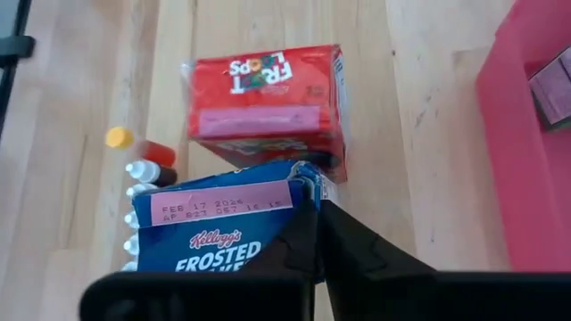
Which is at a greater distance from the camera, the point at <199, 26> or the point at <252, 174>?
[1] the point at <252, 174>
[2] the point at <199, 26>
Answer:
2
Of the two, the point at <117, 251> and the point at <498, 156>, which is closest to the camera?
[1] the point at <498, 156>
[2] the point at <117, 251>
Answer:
1
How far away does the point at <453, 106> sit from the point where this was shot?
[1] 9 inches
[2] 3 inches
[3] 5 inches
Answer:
1
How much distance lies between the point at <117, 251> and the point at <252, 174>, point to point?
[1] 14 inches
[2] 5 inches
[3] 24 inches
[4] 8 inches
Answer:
4
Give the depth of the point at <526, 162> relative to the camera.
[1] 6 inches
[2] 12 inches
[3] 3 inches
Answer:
1
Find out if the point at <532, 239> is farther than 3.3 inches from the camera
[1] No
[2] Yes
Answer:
2
